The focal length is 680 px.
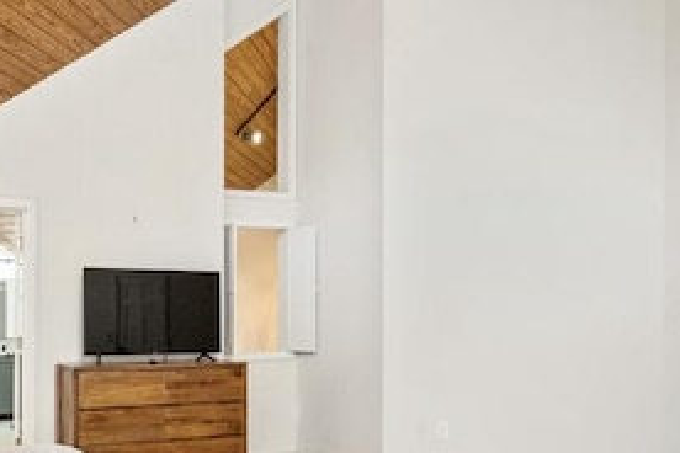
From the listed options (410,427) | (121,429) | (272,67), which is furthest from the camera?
(272,67)

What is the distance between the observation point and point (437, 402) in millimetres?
4947

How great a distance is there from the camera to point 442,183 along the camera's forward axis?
16.9ft

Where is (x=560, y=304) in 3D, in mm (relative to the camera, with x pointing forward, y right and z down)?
(4958, 1384, 550)

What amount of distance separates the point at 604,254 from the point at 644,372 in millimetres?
789

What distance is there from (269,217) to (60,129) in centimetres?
194

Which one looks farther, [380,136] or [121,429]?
[380,136]

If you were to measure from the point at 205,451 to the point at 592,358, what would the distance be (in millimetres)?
2611

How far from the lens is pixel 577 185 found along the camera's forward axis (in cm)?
507

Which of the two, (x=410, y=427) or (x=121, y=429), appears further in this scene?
(x=410, y=427)

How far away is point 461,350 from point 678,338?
1.24 meters

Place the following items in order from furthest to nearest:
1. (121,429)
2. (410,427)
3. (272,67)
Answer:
(272,67) > (410,427) > (121,429)

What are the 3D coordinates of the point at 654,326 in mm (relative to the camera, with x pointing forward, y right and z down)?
(4875, 1903, 676)

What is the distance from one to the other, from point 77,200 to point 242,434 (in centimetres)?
207

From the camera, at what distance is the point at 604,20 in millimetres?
5194

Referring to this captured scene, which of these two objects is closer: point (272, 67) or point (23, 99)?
point (23, 99)

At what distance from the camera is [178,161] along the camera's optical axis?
5238 mm

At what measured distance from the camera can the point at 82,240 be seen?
4709 mm

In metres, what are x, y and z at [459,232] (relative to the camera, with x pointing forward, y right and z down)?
(5.10, 0.76, 0.07)

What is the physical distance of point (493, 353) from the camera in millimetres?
4966

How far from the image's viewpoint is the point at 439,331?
502cm

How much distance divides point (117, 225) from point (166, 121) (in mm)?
902

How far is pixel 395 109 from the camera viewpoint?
525cm
